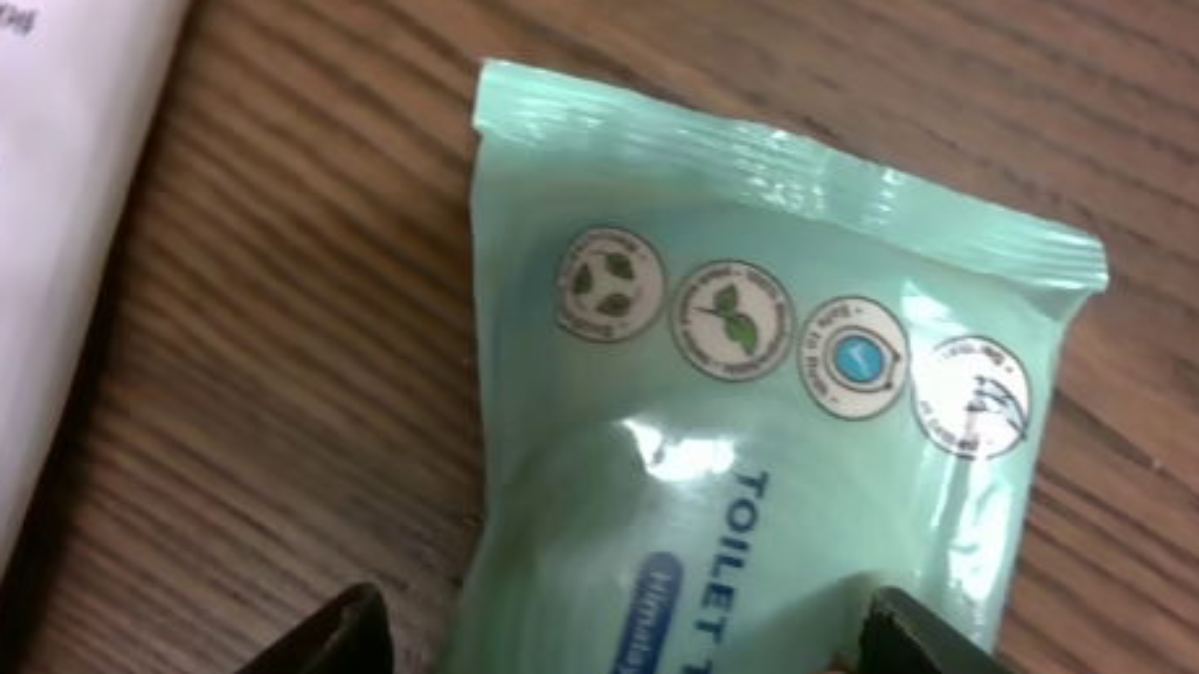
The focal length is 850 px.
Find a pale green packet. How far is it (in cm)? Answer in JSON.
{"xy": [776, 316], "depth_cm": 9.6}
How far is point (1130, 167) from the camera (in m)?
0.126
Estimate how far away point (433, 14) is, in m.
0.126
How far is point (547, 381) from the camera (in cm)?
9.9
